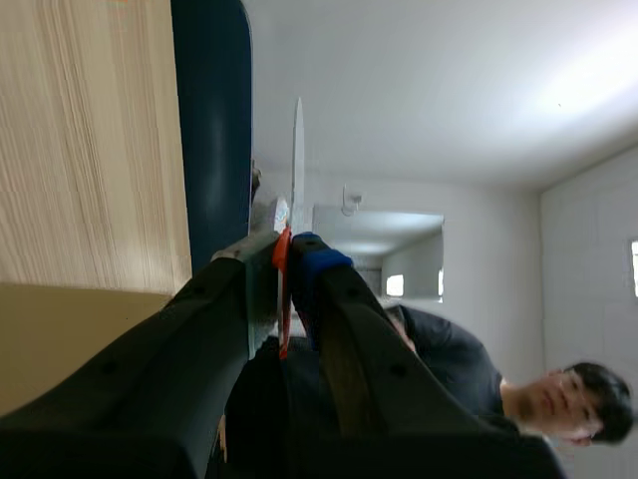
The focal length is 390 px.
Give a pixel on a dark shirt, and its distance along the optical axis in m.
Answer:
(449, 359), 1.007 m

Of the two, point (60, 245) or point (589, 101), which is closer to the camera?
point (60, 245)

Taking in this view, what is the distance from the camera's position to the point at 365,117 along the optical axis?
78.21 inches

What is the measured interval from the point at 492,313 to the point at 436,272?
0.478m

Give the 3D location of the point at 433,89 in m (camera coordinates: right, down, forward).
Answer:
(0.472, -0.645, 1.695)

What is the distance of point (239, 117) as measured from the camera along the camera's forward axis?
571mm

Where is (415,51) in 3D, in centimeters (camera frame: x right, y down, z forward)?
(34.1, -70.2, 146.6)

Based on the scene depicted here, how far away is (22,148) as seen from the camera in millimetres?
226

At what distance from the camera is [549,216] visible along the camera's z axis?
8.862ft

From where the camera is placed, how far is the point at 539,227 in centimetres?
279.6

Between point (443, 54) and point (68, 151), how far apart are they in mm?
1493

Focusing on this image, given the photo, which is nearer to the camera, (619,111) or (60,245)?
(60,245)

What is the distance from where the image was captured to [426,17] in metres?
1.290

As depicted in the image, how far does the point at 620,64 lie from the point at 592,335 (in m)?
1.523

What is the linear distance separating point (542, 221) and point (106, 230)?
300.7 cm

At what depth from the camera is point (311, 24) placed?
4.488 feet

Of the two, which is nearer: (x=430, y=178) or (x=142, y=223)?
(x=142, y=223)

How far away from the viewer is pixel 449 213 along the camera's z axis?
2799mm
